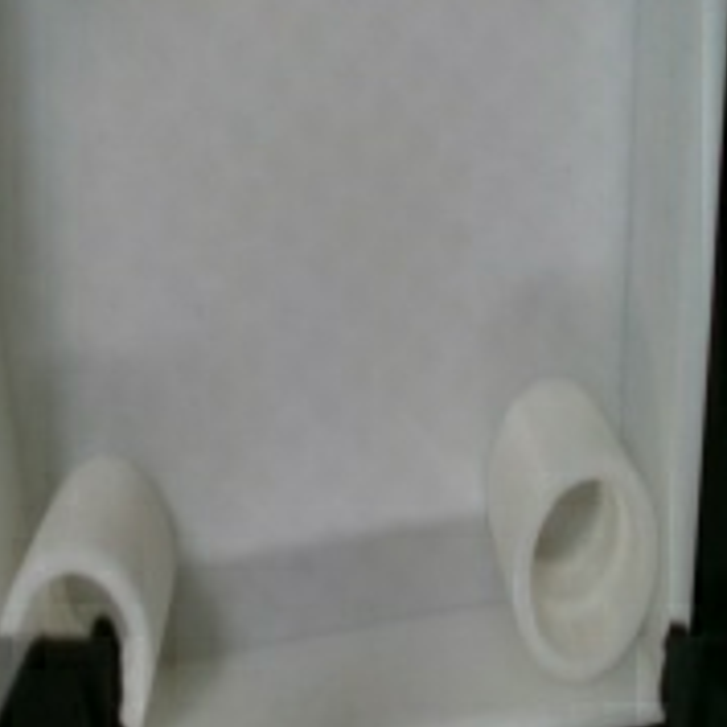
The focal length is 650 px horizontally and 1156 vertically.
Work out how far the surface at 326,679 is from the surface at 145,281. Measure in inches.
2.8 in

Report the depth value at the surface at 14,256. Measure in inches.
5.9 in

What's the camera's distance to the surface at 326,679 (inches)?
6.5 in

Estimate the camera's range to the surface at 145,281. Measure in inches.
6.1 in

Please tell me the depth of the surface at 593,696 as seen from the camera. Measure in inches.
6.2 in

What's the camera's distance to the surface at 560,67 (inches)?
6.1 in

